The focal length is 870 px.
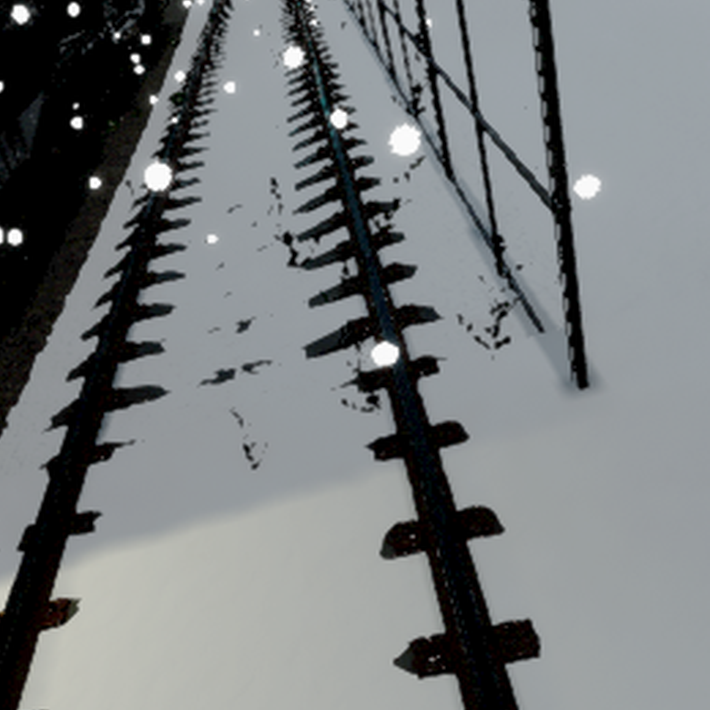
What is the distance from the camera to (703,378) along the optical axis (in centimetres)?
466

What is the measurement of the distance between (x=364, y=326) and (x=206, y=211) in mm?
4221

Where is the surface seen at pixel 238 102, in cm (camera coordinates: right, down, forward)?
(-193, -382, 1424)

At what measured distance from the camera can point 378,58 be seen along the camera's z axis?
1395 centimetres

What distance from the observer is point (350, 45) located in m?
15.4

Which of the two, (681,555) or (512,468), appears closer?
(681,555)

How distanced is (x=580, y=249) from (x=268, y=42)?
43.7ft

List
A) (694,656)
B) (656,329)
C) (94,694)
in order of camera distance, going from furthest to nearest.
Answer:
(656,329) > (94,694) > (694,656)

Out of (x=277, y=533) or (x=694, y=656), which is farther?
(x=277, y=533)

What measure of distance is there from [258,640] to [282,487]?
1.11 metres

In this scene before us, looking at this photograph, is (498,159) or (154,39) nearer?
(498,159)

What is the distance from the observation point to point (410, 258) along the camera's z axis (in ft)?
23.1

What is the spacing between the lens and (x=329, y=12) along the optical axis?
19071mm

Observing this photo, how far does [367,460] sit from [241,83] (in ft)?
39.9

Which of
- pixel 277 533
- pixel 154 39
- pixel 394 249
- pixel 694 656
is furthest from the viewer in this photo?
pixel 154 39

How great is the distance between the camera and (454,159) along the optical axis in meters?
9.02

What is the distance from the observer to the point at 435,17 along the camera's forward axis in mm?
15926

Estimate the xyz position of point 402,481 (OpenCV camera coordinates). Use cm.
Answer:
(21, 65, 443)

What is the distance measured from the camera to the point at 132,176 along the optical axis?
12.5 m

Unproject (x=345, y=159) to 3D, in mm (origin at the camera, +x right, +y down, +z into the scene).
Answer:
(-187, -1826, 9025)

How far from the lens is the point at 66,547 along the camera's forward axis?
4581 mm

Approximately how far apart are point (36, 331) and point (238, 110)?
6634 millimetres

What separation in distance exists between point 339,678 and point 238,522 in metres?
1.27
